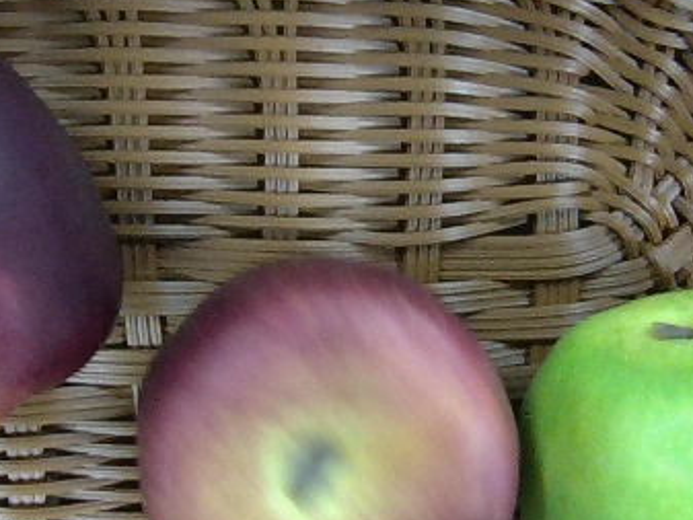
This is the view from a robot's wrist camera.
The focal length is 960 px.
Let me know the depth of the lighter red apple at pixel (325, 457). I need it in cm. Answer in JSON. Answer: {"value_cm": 16.2}
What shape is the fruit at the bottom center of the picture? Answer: Roughly round
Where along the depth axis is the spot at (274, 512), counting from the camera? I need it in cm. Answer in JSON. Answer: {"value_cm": 16.3}
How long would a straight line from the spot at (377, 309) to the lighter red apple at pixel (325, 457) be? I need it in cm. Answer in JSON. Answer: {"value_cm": 2.8}
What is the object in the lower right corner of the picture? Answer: It is a green apple with a short stem.
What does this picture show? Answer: It shows a dark red fruit, a red and yellow apple and a green apple on a woven wicker surface.
